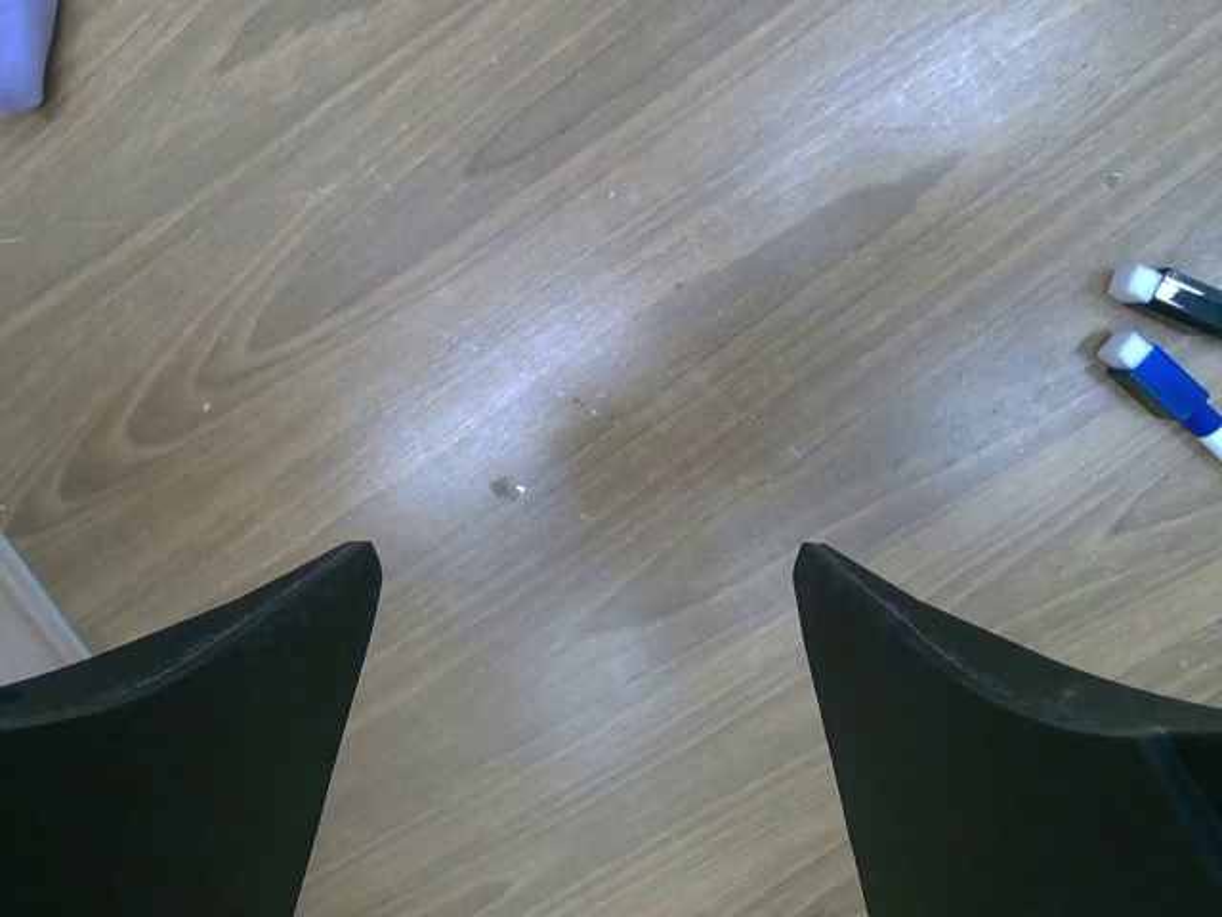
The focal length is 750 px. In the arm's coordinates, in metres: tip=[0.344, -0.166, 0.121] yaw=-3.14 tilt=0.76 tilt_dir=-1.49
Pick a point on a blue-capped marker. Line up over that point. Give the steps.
Blue-capped marker: at (1131, 354)
Going straight down, the gripper lands at: (620, 488)
Error right in the picture ≈ 0.155 m
Error up in the picture ≈ 0.043 m
Picture right, in the arm's axes = (cos(yaw), sin(yaw)) = (cos(-3.14), sin(-3.14)) = (-1.000, -0.002)
Picture up, in the arm's axes = (-sin(yaw), cos(yaw)) = (0.002, -1.000)
Move = error right · picture right + error up · picture up = 0.155 · (-1.000, -0.002) + 0.043 · (0.002, -1.000) = (-0.155, -0.043) m
Goal = tip + move = (0.344, -0.166) + (-0.155, -0.043) = (0.189, -0.209) m
Distance to move = √((-0.155)² + (-0.043)²) = 0.161 m
Lined up already (within 0.02 m)? 0.161 ≥ 0.02, so no
